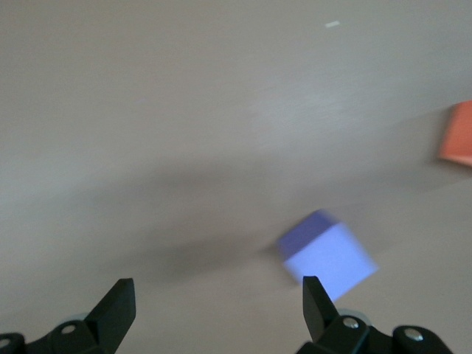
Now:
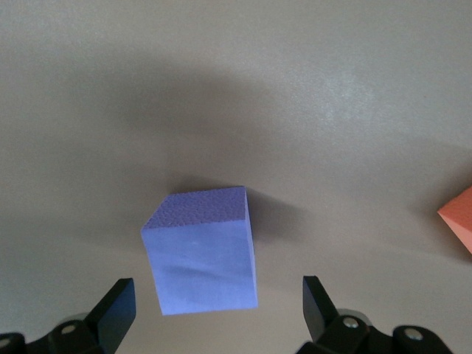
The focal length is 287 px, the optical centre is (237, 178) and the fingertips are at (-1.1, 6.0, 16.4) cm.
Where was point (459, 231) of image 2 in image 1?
[465, 161]
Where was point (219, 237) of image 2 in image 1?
[329, 242]
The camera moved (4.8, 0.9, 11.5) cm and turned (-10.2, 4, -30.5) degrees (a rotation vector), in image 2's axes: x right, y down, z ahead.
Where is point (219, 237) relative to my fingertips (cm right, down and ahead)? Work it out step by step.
Same point in image 1: (329, 242)
Lens distortion: small
With the camera's turn undone = (329, 242) rotated by (10.2, -4, 30.5) degrees = (276, 222)
Disparity in x = 276 - 219 = 57 px
Pixels from centre = 276 - 237 = 39 px
Depth = (focal length · move right - pixels from centre · move ahead) / disparity = (287 · 4.8 - 39 · 11.5) / 57 = (1377.6 - 448.5) / 57 = 929.1 / 57 = 16.3 cm
Right of the camera = (x - centre x) · depth / focal length = (219 - 237) · 16.3 / 287 = -1.0 cm
Down from the camera = (y - centre y) · depth / focal length = (237 - 178) · 16.3 / 287 = 3.4 cm
From the fingertips = (right, down, depth) - fingertips = (-1.0, 3.4, 16.3) - (-1.1, 6.0, 16.4) = (0.1, -2.6, -0.1) cm
If I closed now, would that point be between the fingertips? no
